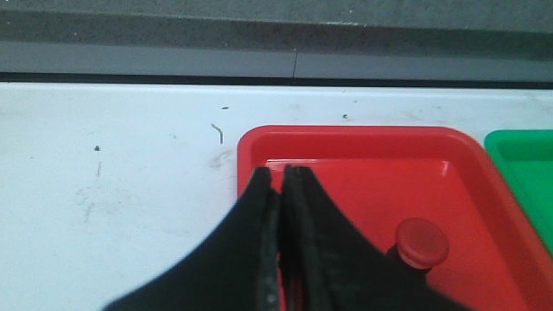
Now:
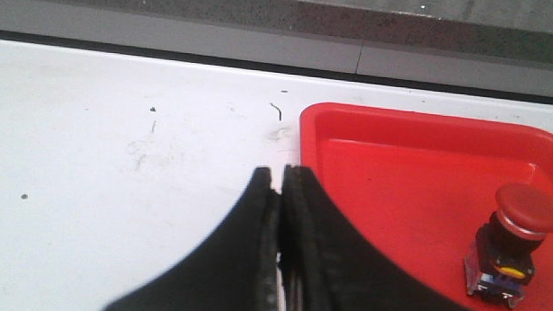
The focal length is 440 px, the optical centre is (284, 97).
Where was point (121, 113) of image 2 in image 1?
[66, 157]
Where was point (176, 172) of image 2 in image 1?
[125, 218]
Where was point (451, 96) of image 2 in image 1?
[382, 91]
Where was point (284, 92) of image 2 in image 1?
[225, 108]
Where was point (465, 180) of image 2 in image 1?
[388, 187]
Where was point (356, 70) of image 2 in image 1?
[293, 74]
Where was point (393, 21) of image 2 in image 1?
[322, 31]
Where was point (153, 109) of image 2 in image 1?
[97, 148]
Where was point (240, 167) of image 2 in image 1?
[185, 204]
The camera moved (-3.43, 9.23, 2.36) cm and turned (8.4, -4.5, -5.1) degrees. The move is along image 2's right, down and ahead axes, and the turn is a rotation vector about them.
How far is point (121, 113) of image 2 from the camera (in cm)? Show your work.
In image 1: (66, 157)
Lens distortion: small
Corrected for the turn = (66, 157) rotated by (-8.4, 4.5, 5.1) degrees = (95, 203)
Shift in y = 203 - 113 = 90 px
Pixels from centre = 203 - 97 = 106 px
Depth = (focal length * move down - pixels from centre * move ahead) / shift = (440 * 9.23 - 106 * 2.36) / 90 = (4061.2 - 250.16) / 90 = 3811.04 / 90 = 42.3 cm
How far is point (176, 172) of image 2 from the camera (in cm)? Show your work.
In image 1: (125, 218)
Lens distortion: small
Corrected for the turn = (125, 218) rotated by (-8.4, 4.5, 5.1) degrees = (143, 273)
Shift in y = 273 - 172 = 101 px
Pixels from centre = 273 - 97 = 176 px
Depth = (focal length * move down - pixels from centre * move ahead) / shift = (440 * 9.23 - 176 * 2.36) / 101 = (4061.2 - 415.36) / 101 = 3645.84 / 101 = 36.1 cm
